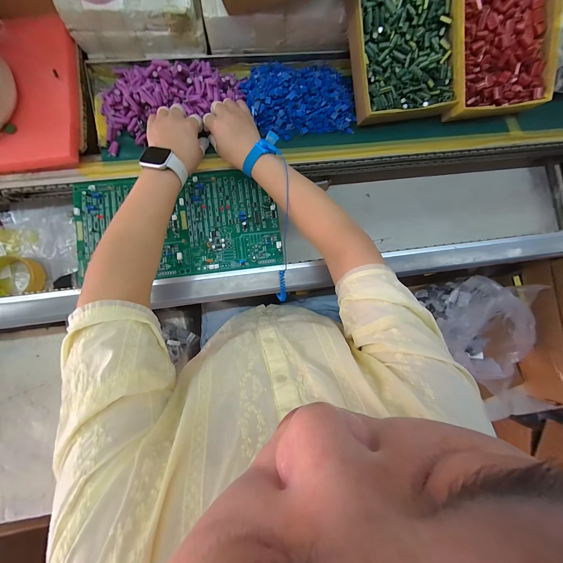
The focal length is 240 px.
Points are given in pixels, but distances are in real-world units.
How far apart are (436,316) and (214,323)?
54.8 centimetres

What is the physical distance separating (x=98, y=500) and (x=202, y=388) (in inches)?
4.29

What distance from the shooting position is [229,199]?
44.3 cm

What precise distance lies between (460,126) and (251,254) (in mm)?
491

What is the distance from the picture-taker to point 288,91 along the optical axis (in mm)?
429

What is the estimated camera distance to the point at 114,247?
296mm

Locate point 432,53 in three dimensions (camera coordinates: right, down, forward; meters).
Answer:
(0.270, -0.409, 0.425)

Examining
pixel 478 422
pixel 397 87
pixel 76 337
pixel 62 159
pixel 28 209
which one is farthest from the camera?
pixel 28 209

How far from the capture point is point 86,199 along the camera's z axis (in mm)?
421

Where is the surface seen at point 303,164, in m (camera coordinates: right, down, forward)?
(0.043, -0.226, 0.459)

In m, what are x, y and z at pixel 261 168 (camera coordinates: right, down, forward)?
(-0.031, -0.178, 0.374)

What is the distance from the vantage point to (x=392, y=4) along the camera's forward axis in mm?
399

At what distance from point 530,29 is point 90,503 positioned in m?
0.877

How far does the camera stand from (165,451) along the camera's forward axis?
8.15 inches

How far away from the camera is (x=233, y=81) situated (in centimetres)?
43.1

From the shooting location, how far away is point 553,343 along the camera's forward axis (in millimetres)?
596

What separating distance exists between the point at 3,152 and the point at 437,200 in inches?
34.21

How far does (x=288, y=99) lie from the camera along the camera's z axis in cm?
42.9

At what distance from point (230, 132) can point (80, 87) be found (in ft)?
0.984

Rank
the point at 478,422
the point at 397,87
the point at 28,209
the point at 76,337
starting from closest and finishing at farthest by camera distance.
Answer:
the point at 478,422 < the point at 76,337 < the point at 397,87 < the point at 28,209

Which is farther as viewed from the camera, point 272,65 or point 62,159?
point 272,65

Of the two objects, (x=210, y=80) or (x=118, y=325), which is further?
(x=210, y=80)
